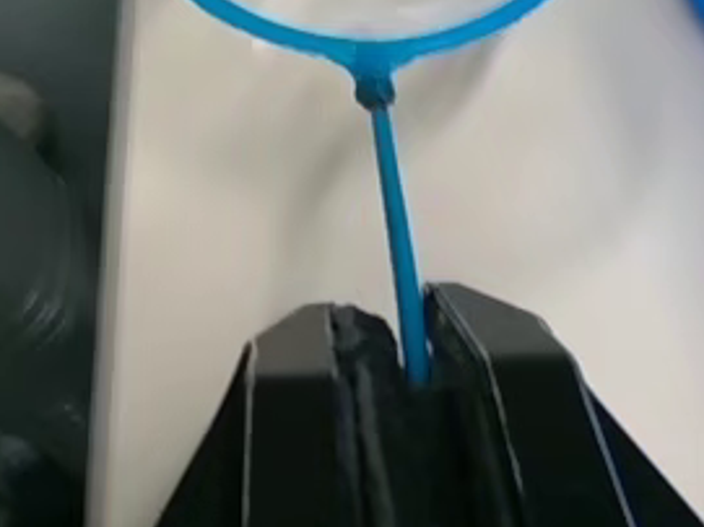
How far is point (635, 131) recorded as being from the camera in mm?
190

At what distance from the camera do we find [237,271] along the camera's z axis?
16.8 centimetres

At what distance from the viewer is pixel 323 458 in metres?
0.067

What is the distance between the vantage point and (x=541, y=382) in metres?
0.072

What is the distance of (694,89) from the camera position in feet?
0.641

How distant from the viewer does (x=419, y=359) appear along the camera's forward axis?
0.281ft

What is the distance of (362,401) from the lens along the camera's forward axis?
0.244 ft

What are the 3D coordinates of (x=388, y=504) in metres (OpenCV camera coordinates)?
(0.002, 0.016, 0.068)

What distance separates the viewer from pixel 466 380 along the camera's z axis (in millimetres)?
75

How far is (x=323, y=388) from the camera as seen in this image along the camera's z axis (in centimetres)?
7.2
